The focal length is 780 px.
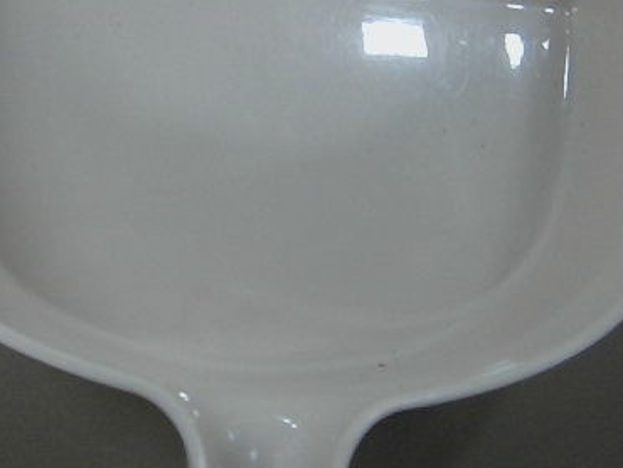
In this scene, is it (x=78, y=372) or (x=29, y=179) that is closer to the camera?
(x=78, y=372)

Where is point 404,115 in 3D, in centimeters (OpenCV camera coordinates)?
(2.9, -3.8, 24.9)

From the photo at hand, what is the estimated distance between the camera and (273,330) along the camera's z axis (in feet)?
0.740

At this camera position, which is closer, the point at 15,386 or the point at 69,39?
the point at 15,386

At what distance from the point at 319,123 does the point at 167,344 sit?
0.082 meters

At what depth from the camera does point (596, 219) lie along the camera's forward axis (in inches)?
9.06

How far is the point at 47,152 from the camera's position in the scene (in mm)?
227

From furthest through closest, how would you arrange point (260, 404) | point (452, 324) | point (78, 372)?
point (452, 324) → point (260, 404) → point (78, 372)

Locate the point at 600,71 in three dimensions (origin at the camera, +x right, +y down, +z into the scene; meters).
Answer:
(0.091, -0.051, 0.253)

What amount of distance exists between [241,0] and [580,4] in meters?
0.113

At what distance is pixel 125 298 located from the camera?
22.1 cm

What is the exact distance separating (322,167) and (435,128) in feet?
0.128

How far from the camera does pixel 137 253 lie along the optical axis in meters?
0.224

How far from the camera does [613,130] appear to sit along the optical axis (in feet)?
0.791

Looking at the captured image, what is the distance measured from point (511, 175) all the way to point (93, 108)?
13.1 centimetres

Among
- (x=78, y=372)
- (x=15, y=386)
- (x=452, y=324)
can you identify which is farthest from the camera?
(x=452, y=324)

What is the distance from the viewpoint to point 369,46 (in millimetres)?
253

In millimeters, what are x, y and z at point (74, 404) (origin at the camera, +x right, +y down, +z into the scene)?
(-65, 47, 213)

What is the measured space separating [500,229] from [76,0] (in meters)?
0.150

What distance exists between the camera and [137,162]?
0.231 meters

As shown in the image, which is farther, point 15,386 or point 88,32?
point 88,32

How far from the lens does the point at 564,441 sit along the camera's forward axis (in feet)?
0.771

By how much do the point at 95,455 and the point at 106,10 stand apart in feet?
0.439
